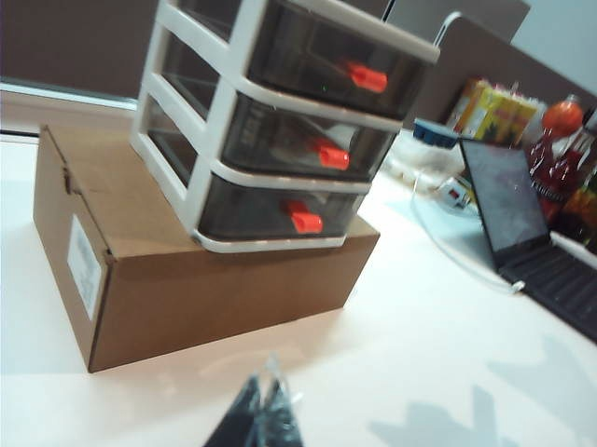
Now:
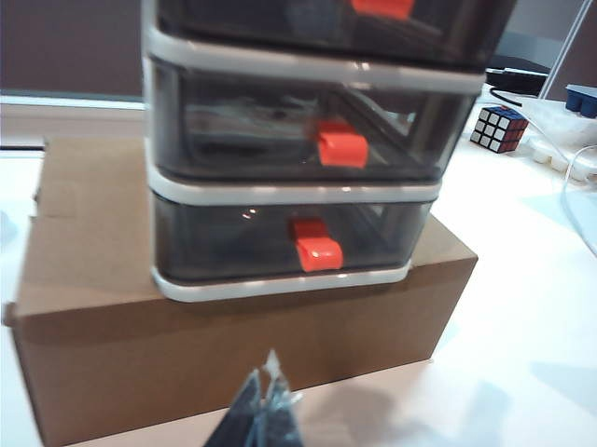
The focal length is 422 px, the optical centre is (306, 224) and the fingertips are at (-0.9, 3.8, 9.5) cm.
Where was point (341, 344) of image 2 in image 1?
[296, 292]
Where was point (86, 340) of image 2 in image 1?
[150, 279]
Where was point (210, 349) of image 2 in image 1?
[221, 291]
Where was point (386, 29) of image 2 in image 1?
[361, 92]
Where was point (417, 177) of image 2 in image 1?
[360, 178]
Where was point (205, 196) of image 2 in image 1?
[251, 181]
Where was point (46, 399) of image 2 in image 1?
[108, 326]
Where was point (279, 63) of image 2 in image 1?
[311, 106]
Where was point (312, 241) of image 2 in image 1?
[302, 214]
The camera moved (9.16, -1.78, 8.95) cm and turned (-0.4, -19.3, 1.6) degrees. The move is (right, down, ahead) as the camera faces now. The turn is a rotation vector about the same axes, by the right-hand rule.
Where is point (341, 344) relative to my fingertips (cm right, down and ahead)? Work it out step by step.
Same point in image 1: (296, 292)
Lens distortion: small
Without the rotation = (296, 292) rotated by (0.4, 19.3, -1.6) degrees = (445, 291)
Parallax in x = 445 − 341 = 104 px
Pixels from centre = 445 − 306 = 139 px
Depth = (focal length × move right − pixels from centre × move ahead) ÷ parallax = (422 × 9.16 − 139 × 8.95) ÷ 104 = (3865.52 − 1244.05) ÷ 104 = 2621.47 ÷ 104 = 25.2 cm
Right of the camera = (x − centre x) × depth ÷ focal length = (341 − 306) × 25.2 ÷ 422 = 2.1 cm
Down from the camera = (y − centre y) × depth ÷ focal length = (344 − 224) × 25.2 ÷ 422 = 7.2 cm
From the fingertips = (right, down, depth) − fingertips = (2.1, 7.2, 25.2) − (-0.9, 3.8, 9.5) = (3.0, 3.4, 15.7) cm
If I closed now, would that point be between the fingertips? no
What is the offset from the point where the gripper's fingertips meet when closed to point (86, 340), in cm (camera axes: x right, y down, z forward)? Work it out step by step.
Same point in image 1: (150, 279)
Lens distortion: small
Without the rotation = (150, 279) rotated by (0.4, 19.3, -1.6) degrees = (300, 275)
Parallax in x = 300 − 86 = 214 px
Pixels from centre = 300 − 306 = -6 px
Depth = (focal length × move right − pixels from centre × move ahead) ÷ parallax = (422 × 9.16 − (-6) × 8.95) ÷ 214 = (3865.52 − (-53.7)) ÷ 214 = 3919.22 ÷ 214 = 18.3 cm
Right of the camera = (x − centre x) × depth ÷ focal length = (86 − 306) × 18.3 ÷ 422 = -9.5 cm
Down from the camera = (y − centre y) × depth ÷ focal length = (340 − 224) × 18.3 ÷ 422 = 5.0 cm
From the fingertips = (right, down, depth) − fingertips = (-9.5, 5.0, 18.3) − (-0.9, 3.8, 9.5) = (-8.6, 1.2, 8.8) cm
If I closed now, would that point be between the fingertips? no
